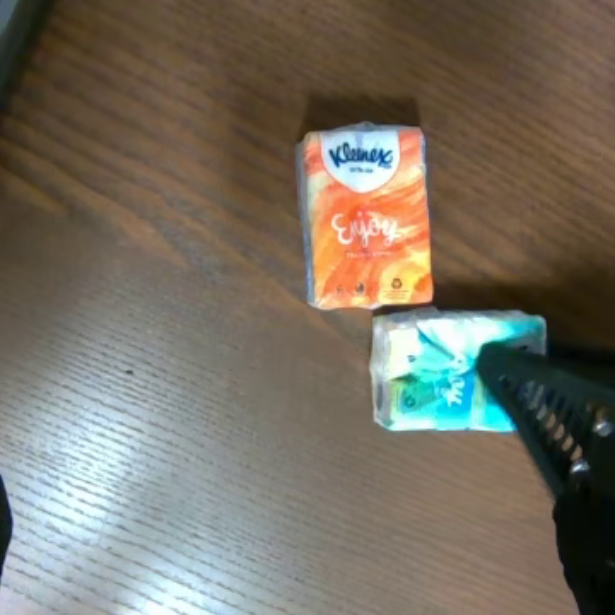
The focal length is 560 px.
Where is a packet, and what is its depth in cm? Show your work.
Position in the image: (431, 395)
Opposite edges: (457, 429), (459, 312)
Apparent size = √((459 - 457)² + (429 - 312)²) = 117 px
Real size ≈ 5.0 cm
Depth = focal length · real size / apparent size = 560 · 5.0 / 117 = 23.9 cm
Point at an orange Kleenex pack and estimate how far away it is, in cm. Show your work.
Position in the image: (363, 159)
Opposite edges: (359, 125), (369, 308)
Apparent size = √((369 - 359)² + (308 - 125)²) = 183 px
Real size ≈ 7.6 cm
Depth = focal length · real size / apparent size = 560 · 7.6 / 183 = 23.3 cm
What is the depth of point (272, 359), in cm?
26.3
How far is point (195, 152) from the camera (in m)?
0.250
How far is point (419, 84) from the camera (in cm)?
25.6
